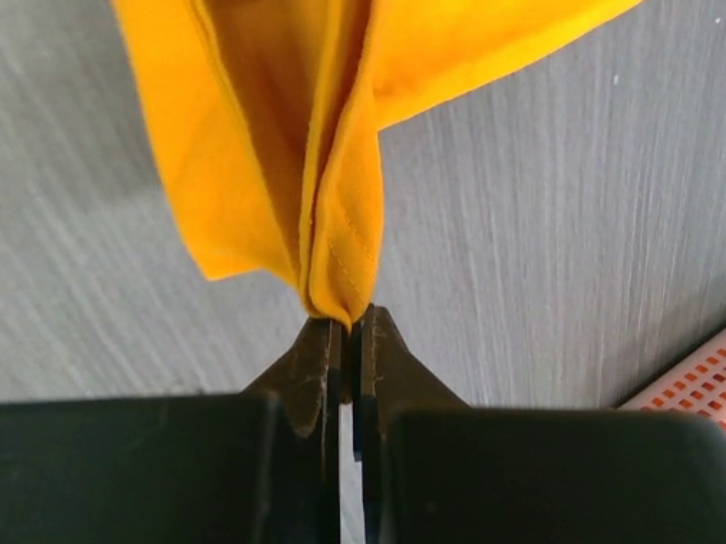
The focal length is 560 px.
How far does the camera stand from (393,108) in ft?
0.60

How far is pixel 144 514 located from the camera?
3.1cm

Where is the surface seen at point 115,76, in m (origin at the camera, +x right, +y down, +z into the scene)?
(-0.072, -0.056, 0.160)

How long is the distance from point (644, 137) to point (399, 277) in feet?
0.48

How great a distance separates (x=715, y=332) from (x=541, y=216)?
255 mm

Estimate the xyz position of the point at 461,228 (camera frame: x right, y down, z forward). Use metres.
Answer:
(0.044, -0.020, 0.254)

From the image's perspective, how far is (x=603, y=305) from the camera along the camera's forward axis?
1.115ft

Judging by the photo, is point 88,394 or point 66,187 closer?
point 66,187

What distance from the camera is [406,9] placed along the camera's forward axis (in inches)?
6.54

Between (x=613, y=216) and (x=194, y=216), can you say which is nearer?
(x=194, y=216)

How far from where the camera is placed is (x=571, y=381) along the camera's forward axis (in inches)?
14.53

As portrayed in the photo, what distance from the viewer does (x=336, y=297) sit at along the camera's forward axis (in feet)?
0.43

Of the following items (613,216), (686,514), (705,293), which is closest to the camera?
(686,514)

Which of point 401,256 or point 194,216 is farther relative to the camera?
point 401,256

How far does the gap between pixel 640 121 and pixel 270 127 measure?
208 mm

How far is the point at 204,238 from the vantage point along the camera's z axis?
170mm

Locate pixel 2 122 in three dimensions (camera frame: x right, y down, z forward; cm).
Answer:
(-10.0, -4.1, 15.3)

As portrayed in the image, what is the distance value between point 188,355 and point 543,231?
17.7 centimetres

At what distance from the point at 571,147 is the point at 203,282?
17.6 centimetres

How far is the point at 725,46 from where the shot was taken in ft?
0.89

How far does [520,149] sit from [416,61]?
3.47 inches

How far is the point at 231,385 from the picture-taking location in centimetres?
24.0

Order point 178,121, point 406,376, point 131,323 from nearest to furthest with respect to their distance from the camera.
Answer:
point 406,376 → point 178,121 → point 131,323
